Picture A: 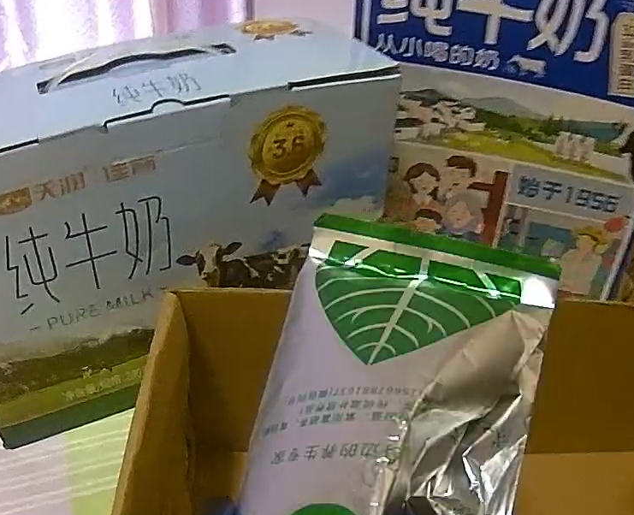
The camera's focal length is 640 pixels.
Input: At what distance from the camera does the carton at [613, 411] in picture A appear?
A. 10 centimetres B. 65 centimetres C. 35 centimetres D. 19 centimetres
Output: C
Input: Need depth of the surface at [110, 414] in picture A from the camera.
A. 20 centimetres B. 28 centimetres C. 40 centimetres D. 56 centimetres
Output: C
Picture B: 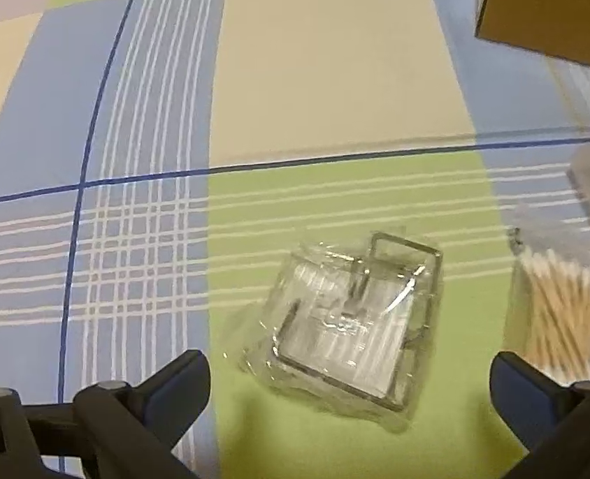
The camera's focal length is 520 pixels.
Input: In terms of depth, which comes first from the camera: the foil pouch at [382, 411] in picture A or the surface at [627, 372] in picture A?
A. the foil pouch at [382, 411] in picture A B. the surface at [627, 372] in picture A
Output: A
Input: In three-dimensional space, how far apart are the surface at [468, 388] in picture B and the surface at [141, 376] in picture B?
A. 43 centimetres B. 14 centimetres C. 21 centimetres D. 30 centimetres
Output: B
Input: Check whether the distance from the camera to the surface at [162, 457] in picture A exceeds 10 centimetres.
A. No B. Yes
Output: B
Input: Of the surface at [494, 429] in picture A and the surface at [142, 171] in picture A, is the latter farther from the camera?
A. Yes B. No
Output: A
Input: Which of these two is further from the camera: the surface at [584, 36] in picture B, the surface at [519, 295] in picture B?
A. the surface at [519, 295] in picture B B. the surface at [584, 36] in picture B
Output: B
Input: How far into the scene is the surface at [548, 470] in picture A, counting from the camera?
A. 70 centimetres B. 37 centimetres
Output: B
